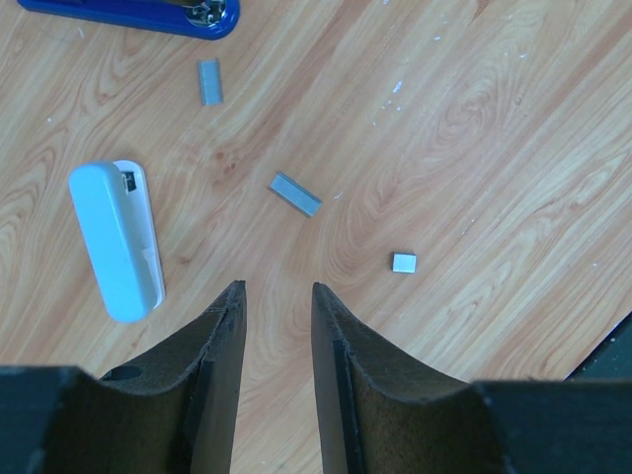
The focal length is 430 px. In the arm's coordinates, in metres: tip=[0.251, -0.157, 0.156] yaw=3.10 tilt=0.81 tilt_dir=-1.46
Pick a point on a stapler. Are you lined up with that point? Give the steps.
Stapler: at (176, 20)
Going straight down, the gripper lands at: (309, 247)
Error right in the image ~ -0.088 m
Error up in the image ~ 0.146 m
Image right, in the arm's axes = (cos(yaw), sin(yaw)) = (cos(3.10), sin(3.10)) = (-0.999, 0.042)
Image up, in the arm's axes = (-sin(yaw), cos(yaw)) = (-0.042, -0.999)
Move = error right * image right + error up * image up = -0.088 * (-0.999, 0.042) + 0.146 * (-0.042, -0.999) = (0.082, -0.150) m
Goal = tip + move = (0.251, -0.157) + (0.082, -0.150) = (0.333, -0.307) m
Length of the move = sqrt(0.082**2 + (-0.150)**2) = 0.171 m
Lined up (within 0.02 m)? 0.171 >= 0.02, so no
